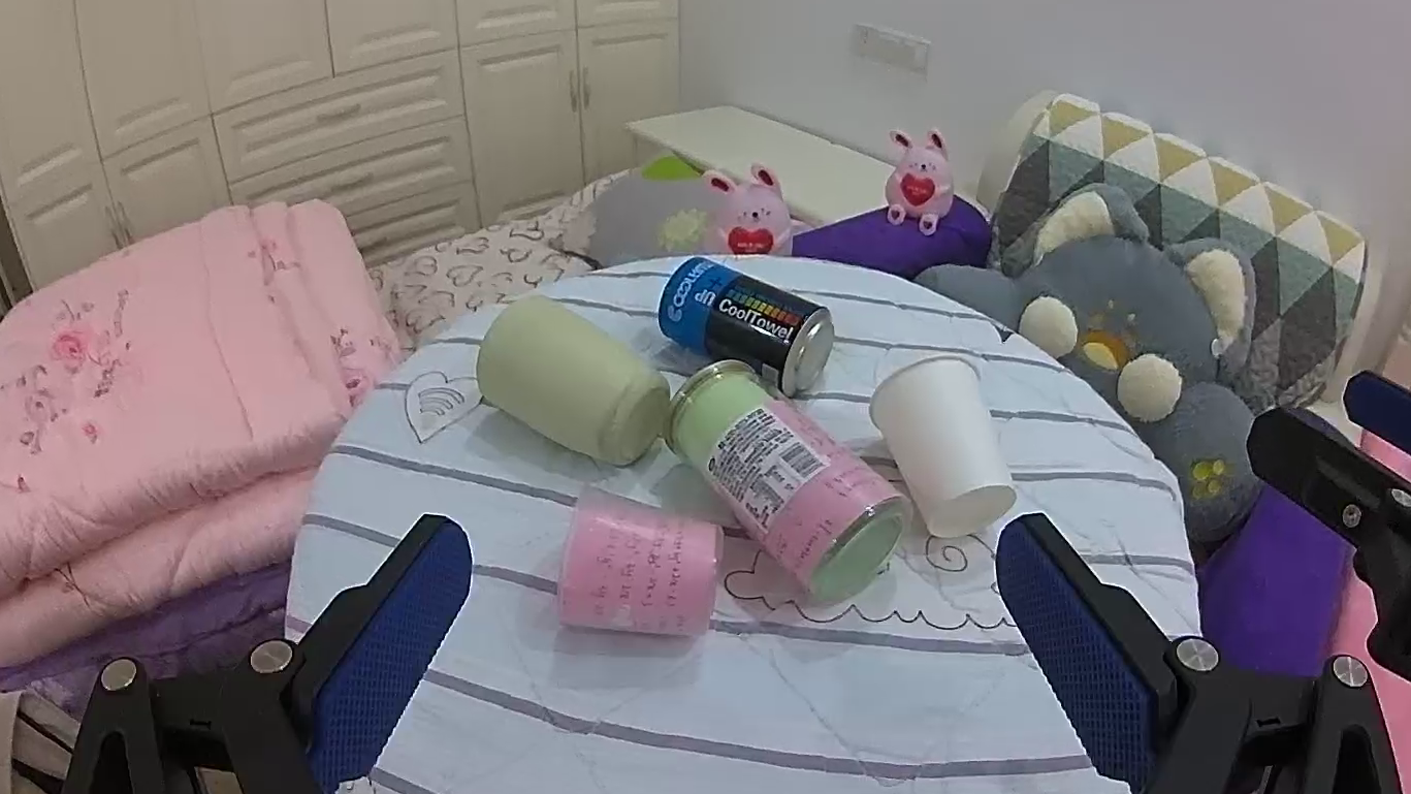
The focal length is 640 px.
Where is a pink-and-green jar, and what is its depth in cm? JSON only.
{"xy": [784, 477], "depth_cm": 28.7}
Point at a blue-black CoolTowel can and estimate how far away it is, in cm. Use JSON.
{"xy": [743, 318], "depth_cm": 41.0}
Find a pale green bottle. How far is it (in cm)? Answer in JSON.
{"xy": [567, 390], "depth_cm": 34.4}
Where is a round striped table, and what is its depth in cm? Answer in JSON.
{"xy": [743, 771], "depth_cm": 21.8}
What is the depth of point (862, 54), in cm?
144.0
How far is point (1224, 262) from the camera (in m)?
0.685
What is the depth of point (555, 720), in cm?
23.3
